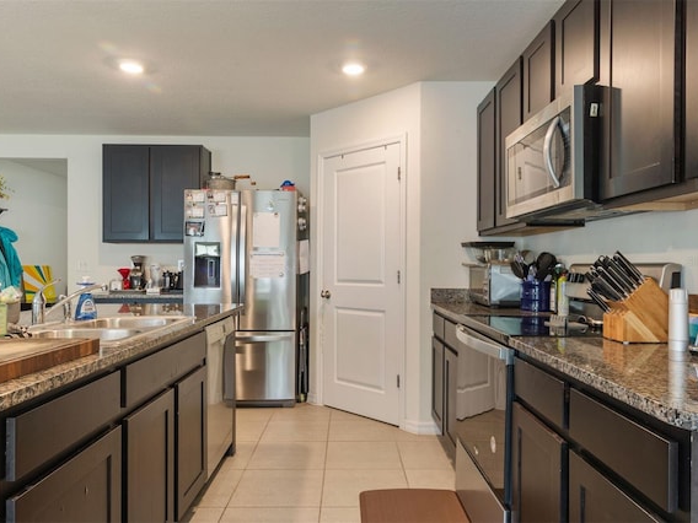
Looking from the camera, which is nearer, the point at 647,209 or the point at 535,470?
the point at 535,470

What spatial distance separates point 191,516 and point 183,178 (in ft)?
9.99

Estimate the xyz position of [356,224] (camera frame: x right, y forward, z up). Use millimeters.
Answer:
(60, 3522, 292)

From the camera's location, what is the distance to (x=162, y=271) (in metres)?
4.46

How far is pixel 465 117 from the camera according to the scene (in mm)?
3217

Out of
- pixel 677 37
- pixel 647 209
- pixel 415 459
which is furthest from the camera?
pixel 415 459

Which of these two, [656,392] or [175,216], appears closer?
[656,392]

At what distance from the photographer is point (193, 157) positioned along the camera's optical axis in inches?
167

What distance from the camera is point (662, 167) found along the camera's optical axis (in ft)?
4.41

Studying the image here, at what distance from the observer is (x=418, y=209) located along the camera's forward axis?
10.5ft

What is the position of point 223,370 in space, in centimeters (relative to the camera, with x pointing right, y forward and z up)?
(-69, 245, -59)

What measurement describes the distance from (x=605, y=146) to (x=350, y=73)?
1.83m

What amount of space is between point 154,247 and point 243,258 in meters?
1.40

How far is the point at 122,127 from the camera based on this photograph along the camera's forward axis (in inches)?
166

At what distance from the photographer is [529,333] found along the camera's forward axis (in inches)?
68.6

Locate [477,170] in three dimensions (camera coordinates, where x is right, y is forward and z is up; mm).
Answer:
(902, 3203, 644)

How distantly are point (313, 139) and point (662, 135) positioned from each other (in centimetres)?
285

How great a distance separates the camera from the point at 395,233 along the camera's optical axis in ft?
10.9

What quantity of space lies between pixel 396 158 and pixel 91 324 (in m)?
2.24

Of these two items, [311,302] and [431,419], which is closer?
[431,419]

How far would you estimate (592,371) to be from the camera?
3.56 feet

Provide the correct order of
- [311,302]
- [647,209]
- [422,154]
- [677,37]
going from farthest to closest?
[311,302] → [422,154] → [647,209] → [677,37]

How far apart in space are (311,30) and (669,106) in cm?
179
